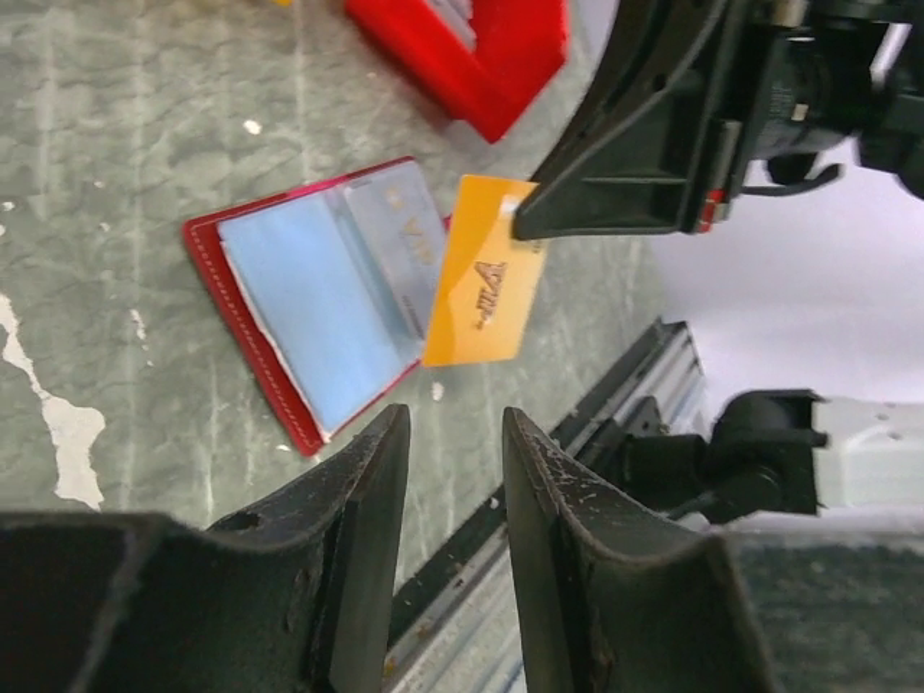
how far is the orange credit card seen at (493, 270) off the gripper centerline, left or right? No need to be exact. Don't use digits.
one centimetre to the right

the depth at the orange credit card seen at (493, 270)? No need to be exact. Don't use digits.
twenty-five centimetres

